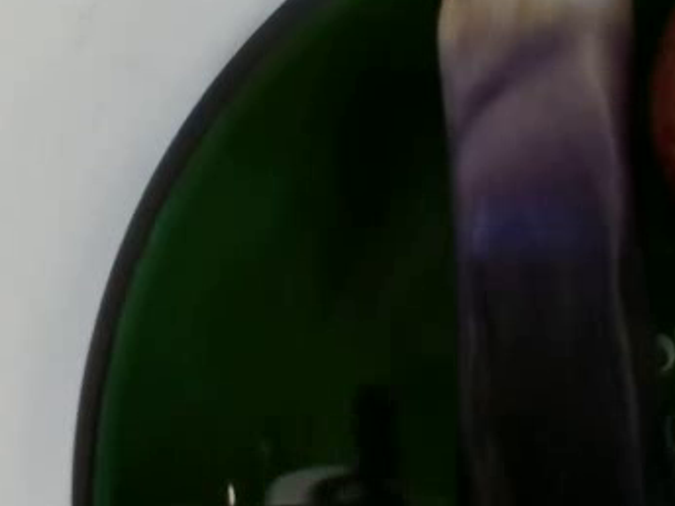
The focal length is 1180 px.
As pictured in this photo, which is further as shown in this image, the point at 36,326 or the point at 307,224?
the point at 36,326

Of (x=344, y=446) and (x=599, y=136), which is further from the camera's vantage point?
(x=344, y=446)

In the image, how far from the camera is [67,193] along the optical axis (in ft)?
0.767

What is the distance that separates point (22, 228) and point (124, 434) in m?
0.058

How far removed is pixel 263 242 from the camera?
0.203 m

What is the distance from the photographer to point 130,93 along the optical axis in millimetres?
230

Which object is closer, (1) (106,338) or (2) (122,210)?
(1) (106,338)

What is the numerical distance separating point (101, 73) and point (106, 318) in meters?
0.058

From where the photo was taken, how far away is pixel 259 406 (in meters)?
0.209

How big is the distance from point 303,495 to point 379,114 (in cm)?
8.5

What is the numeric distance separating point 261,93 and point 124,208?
0.163ft

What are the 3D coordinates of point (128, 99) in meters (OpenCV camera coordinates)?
(-0.040, -0.030, 0.230)

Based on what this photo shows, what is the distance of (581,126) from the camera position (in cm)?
15.9

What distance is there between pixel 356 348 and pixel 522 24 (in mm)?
74

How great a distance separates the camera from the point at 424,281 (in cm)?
21.1

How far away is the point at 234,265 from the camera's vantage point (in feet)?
0.664

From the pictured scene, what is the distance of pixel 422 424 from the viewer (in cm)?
21.3

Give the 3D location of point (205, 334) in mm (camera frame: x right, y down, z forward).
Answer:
(-23, 14, 203)

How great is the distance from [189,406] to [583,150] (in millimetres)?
84

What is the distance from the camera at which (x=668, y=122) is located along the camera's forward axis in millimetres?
177

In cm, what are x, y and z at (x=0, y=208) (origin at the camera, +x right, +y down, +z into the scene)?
(-6.7, -0.9, 23.7)

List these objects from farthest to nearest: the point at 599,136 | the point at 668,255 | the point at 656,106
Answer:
the point at 668,255
the point at 656,106
the point at 599,136

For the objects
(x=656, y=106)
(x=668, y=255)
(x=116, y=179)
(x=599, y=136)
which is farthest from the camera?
(x=116, y=179)
